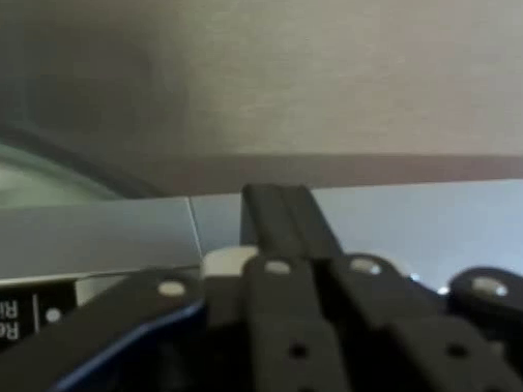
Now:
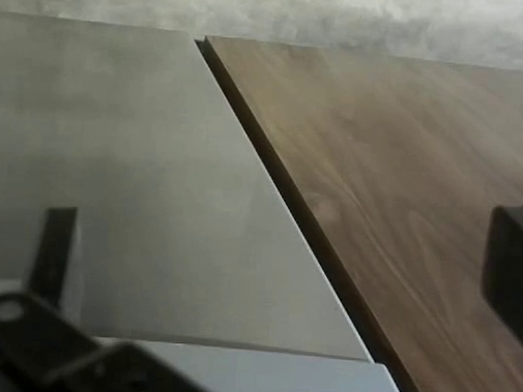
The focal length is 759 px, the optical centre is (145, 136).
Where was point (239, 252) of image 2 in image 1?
out of view
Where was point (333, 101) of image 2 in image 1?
out of view
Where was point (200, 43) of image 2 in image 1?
out of view
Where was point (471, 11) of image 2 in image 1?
out of view
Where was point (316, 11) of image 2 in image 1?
out of view
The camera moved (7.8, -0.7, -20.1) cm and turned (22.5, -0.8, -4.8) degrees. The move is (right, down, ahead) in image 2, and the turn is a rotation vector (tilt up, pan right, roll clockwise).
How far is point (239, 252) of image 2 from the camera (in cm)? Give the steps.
Same point in image 1: out of view, so can't triangulate
Depth by eye ≈ 49.2 cm
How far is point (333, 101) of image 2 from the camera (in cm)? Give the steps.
Same point in image 1: out of view, so can't triangulate
Depth by eye ≈ 80.7 cm
